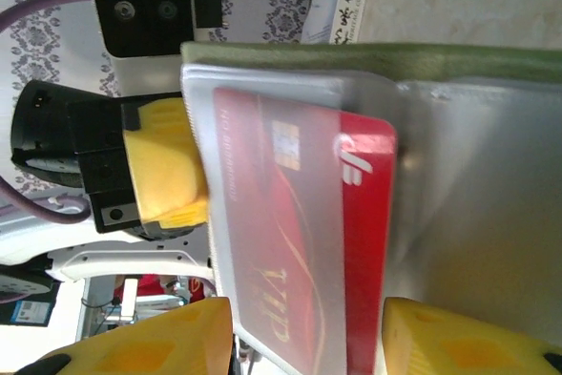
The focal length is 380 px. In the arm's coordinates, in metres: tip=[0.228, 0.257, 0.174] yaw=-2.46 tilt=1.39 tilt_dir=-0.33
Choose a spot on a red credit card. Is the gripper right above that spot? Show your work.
Red credit card: pixel (305, 246)
Where the gripper would land: (359, 319)
Offset right in the picture ≈ 0.005 m (as if seen from straight overhead; perspective puts the point's pixel left of the landing spot)
Offset up in the picture ≈ 0.016 m
Picture right, in the arm's axes = (cos(yaw), sin(yaw)) = (cos(-2.46), sin(-2.46)) = (-0.777, -0.630)
Picture up, in the arm's axes = (-sin(yaw), cos(yaw)) = (0.630, -0.777)
Move = offset right × picture right + offset up × picture up = 0.005 × (-0.777, -0.630) + 0.016 × (0.630, -0.777) = (0.006, -0.016) m
New position = tip + move = (0.228, 0.257) + (0.006, -0.016) = (0.234, 0.241) m
Length of the move = √(0.006² + (-0.016)²) = 0.017 m
Lined up (within 0.02 m)? 0.017 < 0.02, so yes
